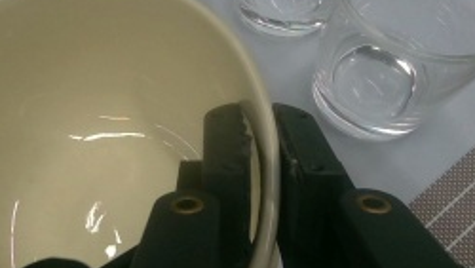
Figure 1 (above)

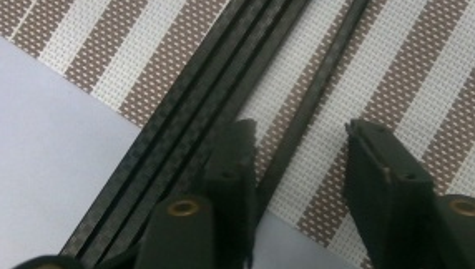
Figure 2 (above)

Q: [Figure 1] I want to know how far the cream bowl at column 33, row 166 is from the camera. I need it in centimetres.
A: 14.1 centimeters
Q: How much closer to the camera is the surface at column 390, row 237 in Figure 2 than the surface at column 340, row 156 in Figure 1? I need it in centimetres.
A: 14.4 centimeters
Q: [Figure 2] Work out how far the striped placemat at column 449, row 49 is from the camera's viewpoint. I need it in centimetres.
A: 10.9 centimeters
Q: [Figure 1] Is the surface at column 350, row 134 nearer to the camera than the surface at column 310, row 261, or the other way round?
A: the surface at column 310, row 261
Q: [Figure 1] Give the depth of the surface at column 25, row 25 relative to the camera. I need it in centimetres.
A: 10.7 centimeters
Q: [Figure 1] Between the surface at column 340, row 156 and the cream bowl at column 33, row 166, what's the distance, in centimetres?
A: 14.3 centimeters
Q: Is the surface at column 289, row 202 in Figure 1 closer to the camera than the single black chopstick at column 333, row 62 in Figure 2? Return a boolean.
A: true
